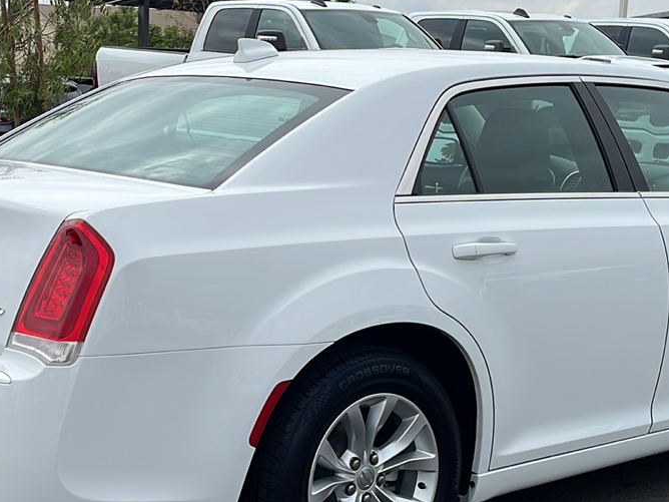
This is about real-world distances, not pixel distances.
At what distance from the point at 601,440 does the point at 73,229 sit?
6.40ft

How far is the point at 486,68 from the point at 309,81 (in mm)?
581

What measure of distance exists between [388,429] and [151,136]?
1.21m

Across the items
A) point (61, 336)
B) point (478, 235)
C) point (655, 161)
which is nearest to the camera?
point (61, 336)

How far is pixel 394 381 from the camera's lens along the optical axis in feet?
12.5

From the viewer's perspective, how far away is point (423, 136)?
4139 millimetres

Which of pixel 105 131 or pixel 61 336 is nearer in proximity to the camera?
pixel 61 336

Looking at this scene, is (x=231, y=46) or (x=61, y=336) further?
(x=231, y=46)

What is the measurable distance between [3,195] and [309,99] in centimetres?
101

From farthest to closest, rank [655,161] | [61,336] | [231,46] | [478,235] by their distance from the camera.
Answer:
[231,46] → [655,161] → [478,235] → [61,336]

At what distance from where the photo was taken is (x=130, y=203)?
11.4 feet

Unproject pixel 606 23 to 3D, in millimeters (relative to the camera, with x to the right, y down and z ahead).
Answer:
(3676, -3070, 18578)

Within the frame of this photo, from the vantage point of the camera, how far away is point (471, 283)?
158 inches

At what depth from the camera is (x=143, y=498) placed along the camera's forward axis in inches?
135

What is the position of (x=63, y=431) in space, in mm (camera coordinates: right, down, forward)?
(-651, 433, 3296)

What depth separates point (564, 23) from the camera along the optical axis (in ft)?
56.4

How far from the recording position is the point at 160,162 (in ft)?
13.3

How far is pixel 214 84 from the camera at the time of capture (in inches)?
181

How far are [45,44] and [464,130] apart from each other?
12146mm

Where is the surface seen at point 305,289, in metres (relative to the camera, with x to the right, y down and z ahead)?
(-0.08, 0.10, 3.63)

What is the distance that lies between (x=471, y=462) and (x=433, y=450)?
0.27 meters

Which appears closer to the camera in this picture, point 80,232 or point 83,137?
point 80,232

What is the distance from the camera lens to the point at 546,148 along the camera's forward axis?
4.49 m
